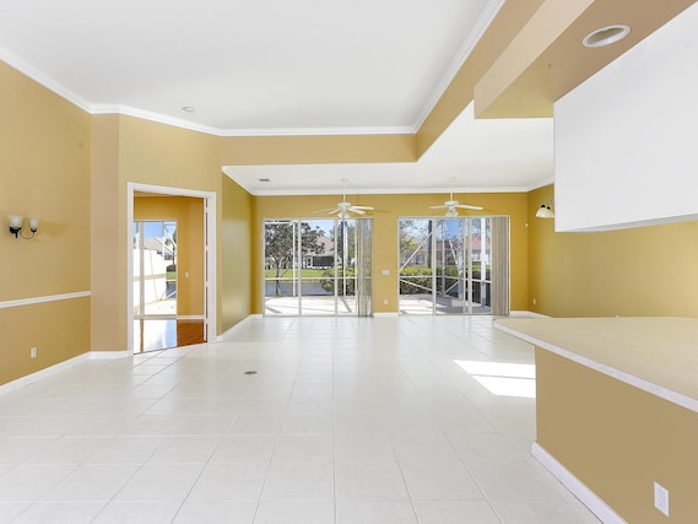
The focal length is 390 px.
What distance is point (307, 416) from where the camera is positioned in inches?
126

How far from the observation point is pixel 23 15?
3140 millimetres

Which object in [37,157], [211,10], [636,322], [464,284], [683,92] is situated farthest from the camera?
[464,284]

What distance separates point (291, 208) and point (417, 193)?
9.51 feet

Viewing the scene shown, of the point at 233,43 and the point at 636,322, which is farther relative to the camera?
the point at 233,43

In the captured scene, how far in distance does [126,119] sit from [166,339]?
3449mm

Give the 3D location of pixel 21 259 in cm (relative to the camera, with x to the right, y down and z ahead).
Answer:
(-337, -3, 381)

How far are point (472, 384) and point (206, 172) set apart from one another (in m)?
4.75

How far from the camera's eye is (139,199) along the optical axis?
864cm

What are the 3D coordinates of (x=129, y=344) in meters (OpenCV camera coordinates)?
(-2.98, 1.11, 5.09)

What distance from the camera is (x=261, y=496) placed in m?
2.10

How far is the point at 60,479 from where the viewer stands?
2.22 meters

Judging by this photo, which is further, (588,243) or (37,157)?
(588,243)

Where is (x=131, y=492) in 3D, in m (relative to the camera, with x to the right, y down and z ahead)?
(-1.22, 1.30, 2.11)

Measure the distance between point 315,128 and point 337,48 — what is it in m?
2.29

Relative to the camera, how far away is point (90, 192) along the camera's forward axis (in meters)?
4.90

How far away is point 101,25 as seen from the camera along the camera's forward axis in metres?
3.29

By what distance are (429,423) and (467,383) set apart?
3.88 ft

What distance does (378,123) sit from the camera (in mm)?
5856

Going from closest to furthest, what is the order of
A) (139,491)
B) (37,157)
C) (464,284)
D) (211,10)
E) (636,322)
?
(139,491)
(636,322)
(211,10)
(37,157)
(464,284)

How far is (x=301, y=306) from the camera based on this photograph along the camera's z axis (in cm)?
892

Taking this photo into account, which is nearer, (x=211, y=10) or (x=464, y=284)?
(x=211, y=10)

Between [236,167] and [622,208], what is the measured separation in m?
5.47
